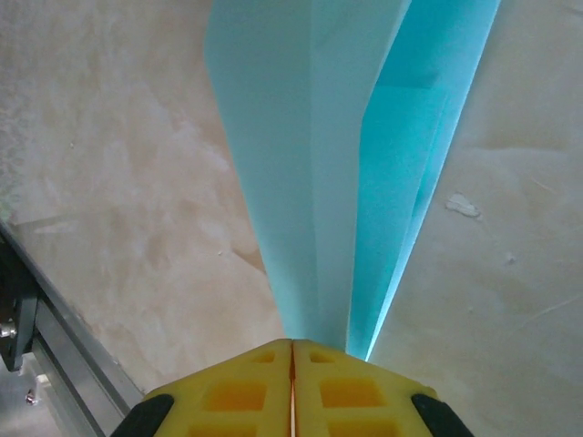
### How far is the paper at (310, 182) from where the picture was taken?
roughly 11 cm

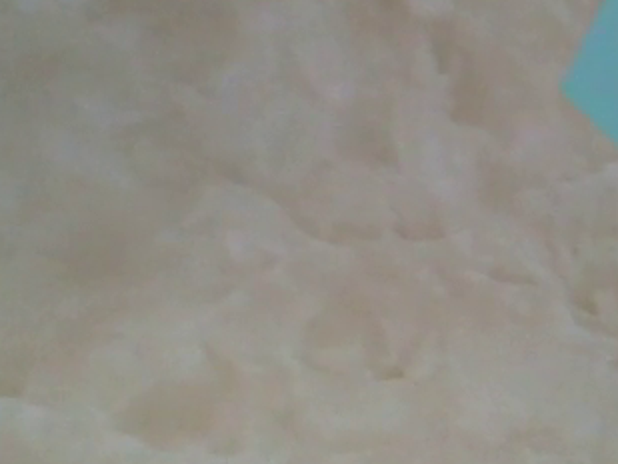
### How far is point (275, 323) from where the picture was taken?
roughly 23 cm

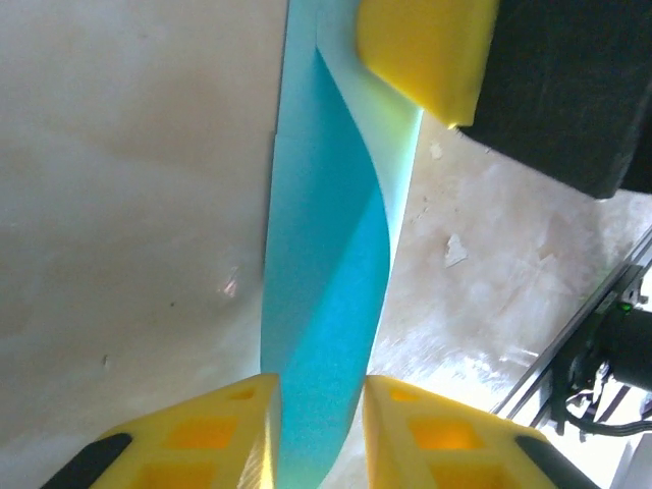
### How far is the twisted strip at (326, 295) from where the picture was taken?
roughly 10 cm

